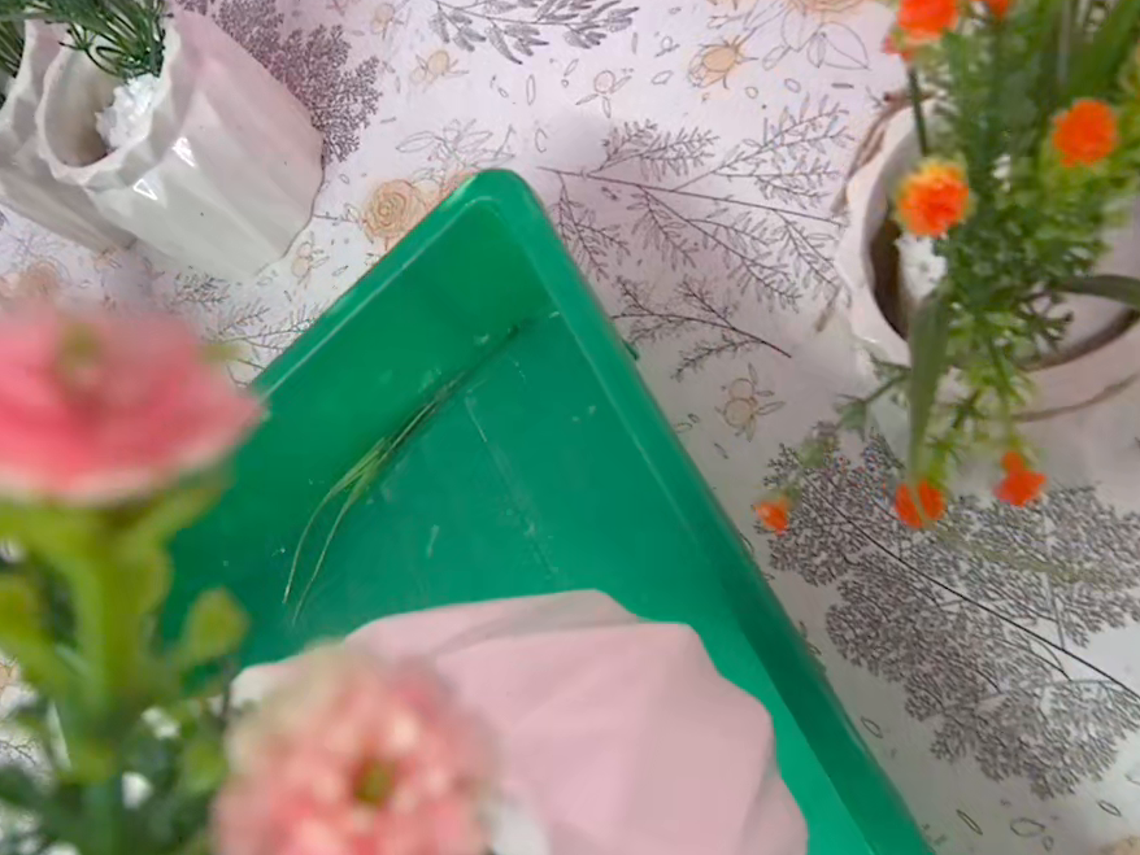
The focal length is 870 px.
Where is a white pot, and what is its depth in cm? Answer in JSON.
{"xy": [208, 175], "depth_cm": 36.5}
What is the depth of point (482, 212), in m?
0.29
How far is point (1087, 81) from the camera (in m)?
0.13
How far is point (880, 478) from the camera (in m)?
0.29
